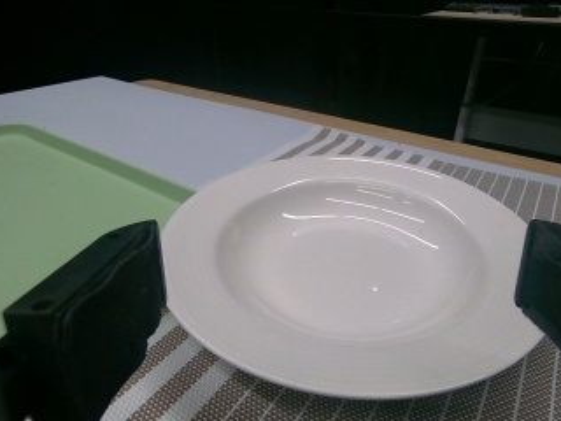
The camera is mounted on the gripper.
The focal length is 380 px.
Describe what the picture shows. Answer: An empty white dish with a wide rim sits on a striped grey and white mat between two dark gripper fingers, with a light green tray to the left on a pale table.
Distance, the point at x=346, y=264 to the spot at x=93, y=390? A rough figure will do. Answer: around 0.19 m
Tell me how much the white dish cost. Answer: Can't tell from the photo.
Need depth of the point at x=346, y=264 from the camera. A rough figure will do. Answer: around 0.24 m
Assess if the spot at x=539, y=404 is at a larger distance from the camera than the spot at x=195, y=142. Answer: no
